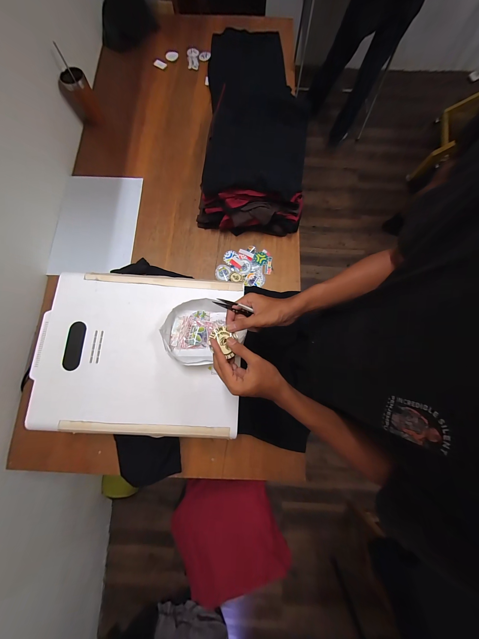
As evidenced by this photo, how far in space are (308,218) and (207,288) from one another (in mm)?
1441

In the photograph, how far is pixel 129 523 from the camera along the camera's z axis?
51.51 inches

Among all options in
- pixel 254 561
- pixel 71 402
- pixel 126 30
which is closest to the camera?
pixel 71 402

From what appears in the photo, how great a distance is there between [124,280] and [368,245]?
1.833 meters

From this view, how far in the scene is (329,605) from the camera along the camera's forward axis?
1.180m

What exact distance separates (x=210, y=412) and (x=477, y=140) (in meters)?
1.659

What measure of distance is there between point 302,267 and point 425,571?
6.080 ft

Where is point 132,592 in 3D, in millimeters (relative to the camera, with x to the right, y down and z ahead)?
(-609, 1547, 1229)

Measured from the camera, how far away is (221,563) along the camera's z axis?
749mm

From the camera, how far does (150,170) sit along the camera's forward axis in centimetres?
87.7

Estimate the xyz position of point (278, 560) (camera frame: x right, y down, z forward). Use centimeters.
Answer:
(13.9, 86.3, 77.6)

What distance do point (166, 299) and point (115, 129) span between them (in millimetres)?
818

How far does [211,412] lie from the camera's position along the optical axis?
533mm

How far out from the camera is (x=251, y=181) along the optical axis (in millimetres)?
666

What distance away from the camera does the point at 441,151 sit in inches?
63.87

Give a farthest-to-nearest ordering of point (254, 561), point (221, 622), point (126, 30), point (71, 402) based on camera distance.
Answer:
1. point (221, 622)
2. point (126, 30)
3. point (254, 561)
4. point (71, 402)

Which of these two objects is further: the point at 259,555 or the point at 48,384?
the point at 259,555

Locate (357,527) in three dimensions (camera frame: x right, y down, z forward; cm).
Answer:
(69.7, 123.2, 128.1)

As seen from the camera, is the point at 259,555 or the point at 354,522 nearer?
the point at 259,555

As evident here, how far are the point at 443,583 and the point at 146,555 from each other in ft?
5.243

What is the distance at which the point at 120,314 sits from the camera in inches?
22.64

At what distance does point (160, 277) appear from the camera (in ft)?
1.973

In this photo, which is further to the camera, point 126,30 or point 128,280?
point 126,30
